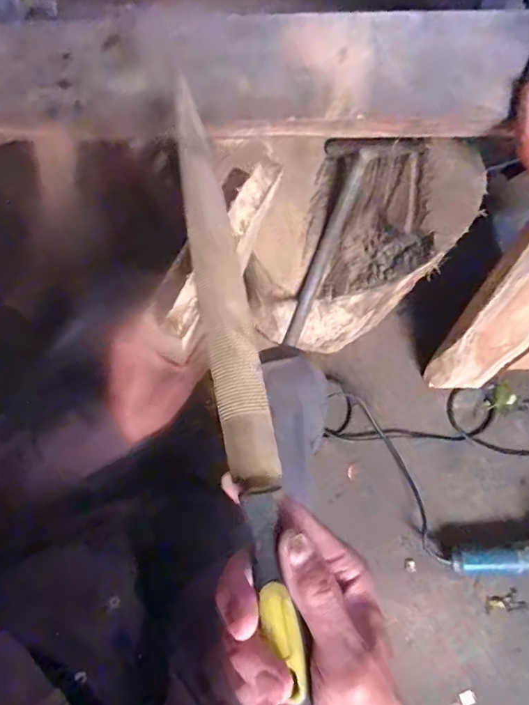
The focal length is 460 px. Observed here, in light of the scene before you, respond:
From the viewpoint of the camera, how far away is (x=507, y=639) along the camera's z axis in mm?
982

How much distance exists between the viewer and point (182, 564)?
1.342 ft

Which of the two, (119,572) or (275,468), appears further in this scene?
(119,572)

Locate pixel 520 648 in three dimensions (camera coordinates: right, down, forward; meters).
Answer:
(0.482, 0.583, 0.974)

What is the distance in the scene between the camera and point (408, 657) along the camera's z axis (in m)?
0.91

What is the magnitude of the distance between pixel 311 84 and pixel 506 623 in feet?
3.41

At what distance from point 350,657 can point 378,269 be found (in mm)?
537

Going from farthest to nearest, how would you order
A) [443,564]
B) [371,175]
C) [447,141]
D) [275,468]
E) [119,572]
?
[443,564] > [371,175] > [447,141] > [119,572] > [275,468]

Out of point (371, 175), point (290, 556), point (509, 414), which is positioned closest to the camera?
point (290, 556)

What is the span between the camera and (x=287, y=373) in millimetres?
490

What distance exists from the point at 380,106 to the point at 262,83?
13.7 cm

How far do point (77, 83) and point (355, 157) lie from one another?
411mm

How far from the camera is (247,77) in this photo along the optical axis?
1.784 ft

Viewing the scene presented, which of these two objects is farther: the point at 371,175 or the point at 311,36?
the point at 371,175

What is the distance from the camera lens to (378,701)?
22.2cm

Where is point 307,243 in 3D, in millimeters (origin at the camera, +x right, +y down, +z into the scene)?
(52, -165, 715)

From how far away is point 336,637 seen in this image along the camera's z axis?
21.7cm

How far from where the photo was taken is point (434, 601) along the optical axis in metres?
0.96

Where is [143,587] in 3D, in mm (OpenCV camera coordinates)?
(-113, 209, 392)

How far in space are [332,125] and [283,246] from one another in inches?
7.42

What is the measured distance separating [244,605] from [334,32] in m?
0.59

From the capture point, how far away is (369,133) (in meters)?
0.56

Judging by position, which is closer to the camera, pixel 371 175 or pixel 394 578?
pixel 371 175
